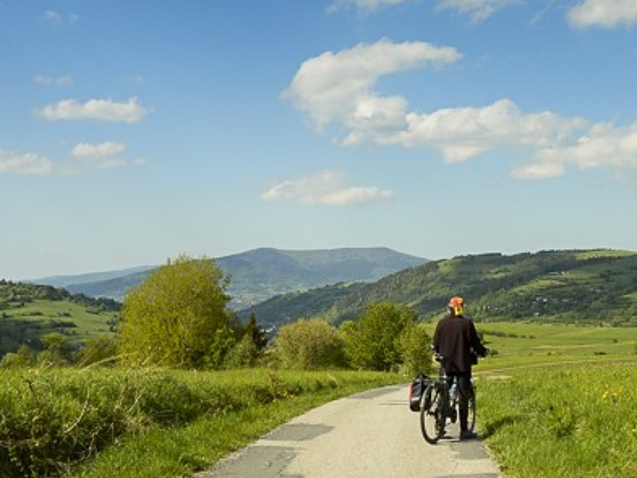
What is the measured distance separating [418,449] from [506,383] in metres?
10.4

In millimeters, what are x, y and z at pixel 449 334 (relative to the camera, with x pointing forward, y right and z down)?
(13523, 2470, 1819)

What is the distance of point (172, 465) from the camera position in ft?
32.9

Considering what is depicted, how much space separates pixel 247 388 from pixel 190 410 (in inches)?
238

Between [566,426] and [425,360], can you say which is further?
[425,360]

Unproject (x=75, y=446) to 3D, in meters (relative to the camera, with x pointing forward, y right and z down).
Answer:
(10.31, -3.42, 2.95)

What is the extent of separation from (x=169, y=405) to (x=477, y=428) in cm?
626

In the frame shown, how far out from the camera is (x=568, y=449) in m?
10.2

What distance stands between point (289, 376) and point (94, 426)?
61.9ft

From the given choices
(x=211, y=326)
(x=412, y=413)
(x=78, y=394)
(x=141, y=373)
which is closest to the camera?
(x=78, y=394)

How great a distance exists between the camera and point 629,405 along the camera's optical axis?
39.3 ft

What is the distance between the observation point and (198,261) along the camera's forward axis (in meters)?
60.6

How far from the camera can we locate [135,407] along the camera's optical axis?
1276 centimetres

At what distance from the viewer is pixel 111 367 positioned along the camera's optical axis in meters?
16.5

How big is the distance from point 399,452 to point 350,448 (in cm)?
97

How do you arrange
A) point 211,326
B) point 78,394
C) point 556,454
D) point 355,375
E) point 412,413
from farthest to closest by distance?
point 211,326
point 355,375
point 412,413
point 78,394
point 556,454

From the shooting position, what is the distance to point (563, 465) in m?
9.28

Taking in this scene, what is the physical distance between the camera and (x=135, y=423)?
1211 centimetres

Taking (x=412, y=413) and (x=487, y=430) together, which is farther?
(x=412, y=413)

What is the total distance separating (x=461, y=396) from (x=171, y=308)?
47630 mm

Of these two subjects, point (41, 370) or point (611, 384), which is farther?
point (611, 384)

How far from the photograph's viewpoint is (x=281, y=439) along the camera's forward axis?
13.7 m

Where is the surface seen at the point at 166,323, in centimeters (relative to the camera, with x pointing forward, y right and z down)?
(5864, -1203, 687)
